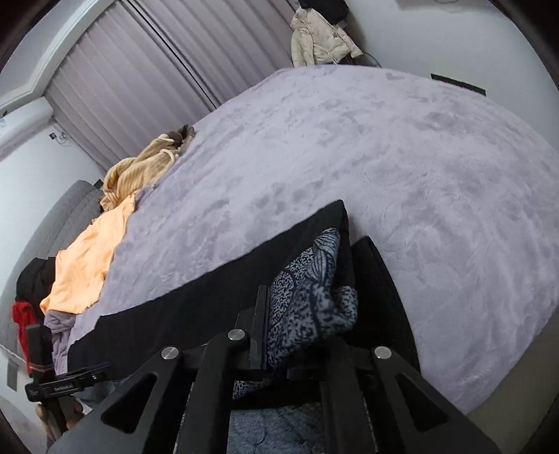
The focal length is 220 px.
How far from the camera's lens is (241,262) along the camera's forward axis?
0.21 meters

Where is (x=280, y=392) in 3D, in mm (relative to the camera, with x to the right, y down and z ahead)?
(4, 104, 118)

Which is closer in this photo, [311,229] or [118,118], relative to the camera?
[311,229]

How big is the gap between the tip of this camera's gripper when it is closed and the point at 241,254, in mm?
104

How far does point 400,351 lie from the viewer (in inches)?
3.75

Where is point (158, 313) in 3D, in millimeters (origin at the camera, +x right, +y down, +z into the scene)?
(-155, 102, 243)

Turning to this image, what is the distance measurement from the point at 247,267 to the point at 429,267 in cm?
15.8

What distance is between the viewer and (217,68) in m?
1.34

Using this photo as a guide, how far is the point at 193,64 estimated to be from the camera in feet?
4.14

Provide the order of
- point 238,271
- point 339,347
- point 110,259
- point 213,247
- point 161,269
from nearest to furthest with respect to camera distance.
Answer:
point 339,347, point 238,271, point 213,247, point 161,269, point 110,259

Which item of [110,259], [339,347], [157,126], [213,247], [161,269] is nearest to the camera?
[339,347]

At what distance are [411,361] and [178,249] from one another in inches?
12.87

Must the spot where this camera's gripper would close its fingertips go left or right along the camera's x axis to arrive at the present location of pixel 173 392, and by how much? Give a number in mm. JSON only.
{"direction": "left", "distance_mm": 36}

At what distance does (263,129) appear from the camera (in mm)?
428

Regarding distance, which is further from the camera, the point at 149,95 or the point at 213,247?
the point at 149,95

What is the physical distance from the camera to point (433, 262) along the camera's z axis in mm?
114

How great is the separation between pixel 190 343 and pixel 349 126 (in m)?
0.34

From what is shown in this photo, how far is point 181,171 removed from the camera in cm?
58.9

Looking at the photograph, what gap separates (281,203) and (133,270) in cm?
36.6

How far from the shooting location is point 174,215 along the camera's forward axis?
0.42 metres

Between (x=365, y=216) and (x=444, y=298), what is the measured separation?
3.66 inches

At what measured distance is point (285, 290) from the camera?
0.10 m

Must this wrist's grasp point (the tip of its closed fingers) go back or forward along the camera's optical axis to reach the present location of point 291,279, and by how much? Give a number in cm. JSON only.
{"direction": "back", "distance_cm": 2.6}

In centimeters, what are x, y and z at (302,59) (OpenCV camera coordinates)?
(22.5, -148.5, 131.9)

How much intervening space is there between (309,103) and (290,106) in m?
0.06

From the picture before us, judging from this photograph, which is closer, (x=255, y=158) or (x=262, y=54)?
(x=255, y=158)

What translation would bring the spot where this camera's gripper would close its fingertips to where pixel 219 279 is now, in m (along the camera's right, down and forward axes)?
(-0.059, 0.008, 0.088)
